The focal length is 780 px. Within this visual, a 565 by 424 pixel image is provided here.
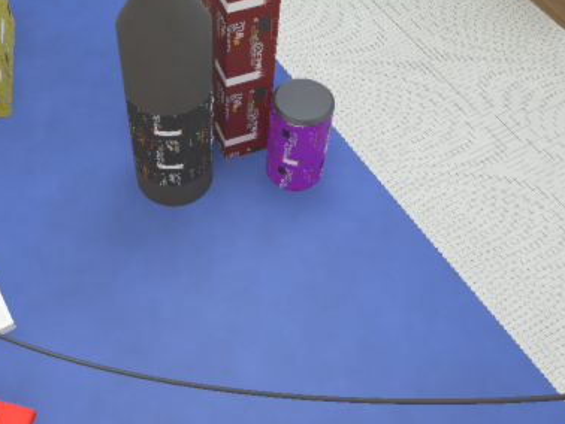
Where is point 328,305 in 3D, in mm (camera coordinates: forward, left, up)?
(809, -47, -96)

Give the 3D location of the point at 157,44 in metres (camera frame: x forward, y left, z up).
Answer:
(0.665, 0.108, 0.146)

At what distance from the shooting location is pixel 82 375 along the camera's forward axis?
74.6 cm

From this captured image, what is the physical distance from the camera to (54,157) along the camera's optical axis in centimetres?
89.0

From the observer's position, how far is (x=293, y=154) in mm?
828

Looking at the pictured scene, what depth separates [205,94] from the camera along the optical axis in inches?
29.31

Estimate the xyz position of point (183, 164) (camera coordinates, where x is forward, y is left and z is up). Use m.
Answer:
(0.804, 0.104, 0.049)

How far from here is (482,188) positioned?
67.18 inches

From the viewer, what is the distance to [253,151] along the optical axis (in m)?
0.912

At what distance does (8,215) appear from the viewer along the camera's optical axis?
0.841 metres

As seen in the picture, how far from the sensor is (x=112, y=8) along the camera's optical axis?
1.037 m

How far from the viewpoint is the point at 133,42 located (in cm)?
67.0

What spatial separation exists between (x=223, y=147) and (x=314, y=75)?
1.013 m
